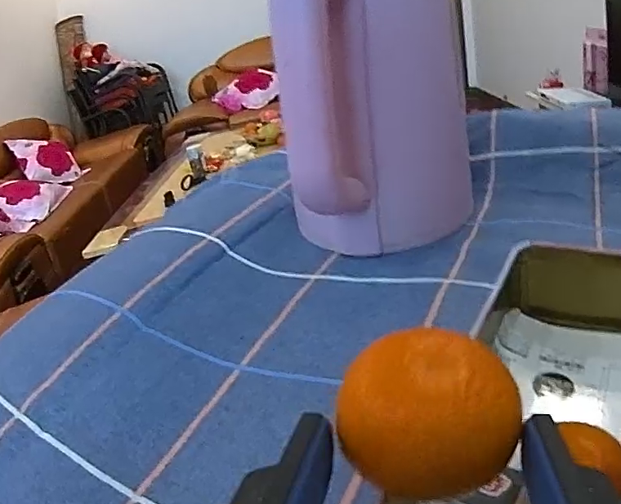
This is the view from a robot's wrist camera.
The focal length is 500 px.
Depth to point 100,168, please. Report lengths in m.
2.775
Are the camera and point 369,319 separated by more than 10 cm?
Yes
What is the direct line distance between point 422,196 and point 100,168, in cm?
283.0
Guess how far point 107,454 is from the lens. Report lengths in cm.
20.7
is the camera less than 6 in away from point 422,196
No
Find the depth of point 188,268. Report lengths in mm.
329
